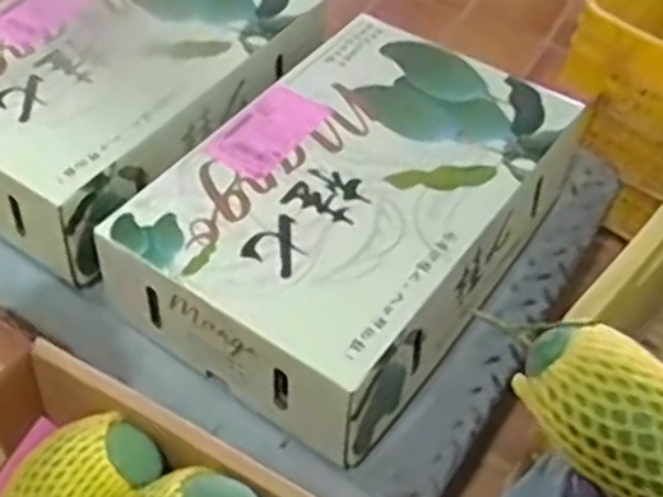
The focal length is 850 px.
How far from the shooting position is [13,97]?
0.87 m

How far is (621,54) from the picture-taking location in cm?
104.1

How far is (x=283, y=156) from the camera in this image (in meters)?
0.85

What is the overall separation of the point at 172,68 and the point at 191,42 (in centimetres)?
4.6

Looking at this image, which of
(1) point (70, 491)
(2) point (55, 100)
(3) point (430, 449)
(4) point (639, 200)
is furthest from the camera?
(4) point (639, 200)

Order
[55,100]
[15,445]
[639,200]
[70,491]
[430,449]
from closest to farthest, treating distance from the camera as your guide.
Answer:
[70,491] → [15,445] → [430,449] → [55,100] → [639,200]

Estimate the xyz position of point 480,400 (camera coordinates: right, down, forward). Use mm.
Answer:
(142, 146, 830)

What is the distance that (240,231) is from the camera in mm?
772

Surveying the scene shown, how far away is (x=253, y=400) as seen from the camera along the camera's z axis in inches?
30.45

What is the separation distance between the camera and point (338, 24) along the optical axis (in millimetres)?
1747

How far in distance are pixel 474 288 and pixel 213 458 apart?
0.38 meters

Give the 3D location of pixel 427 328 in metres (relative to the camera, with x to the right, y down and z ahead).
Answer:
(0.093, 0.077, 0.834)

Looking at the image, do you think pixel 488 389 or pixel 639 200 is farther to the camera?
pixel 639 200

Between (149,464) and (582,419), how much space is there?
0.27m

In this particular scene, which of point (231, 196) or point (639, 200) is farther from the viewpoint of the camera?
point (639, 200)

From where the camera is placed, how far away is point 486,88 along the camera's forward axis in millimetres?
940

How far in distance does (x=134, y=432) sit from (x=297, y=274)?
23.2 centimetres

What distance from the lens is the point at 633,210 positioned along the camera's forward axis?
3.927 ft

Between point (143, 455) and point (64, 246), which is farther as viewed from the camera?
point (64, 246)

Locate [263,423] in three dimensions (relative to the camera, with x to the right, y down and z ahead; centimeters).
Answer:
(-6.2, 15.9, 78.1)

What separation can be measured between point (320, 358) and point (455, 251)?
0.582ft

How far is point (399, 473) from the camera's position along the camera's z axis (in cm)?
77.4

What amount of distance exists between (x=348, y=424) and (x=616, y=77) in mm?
616
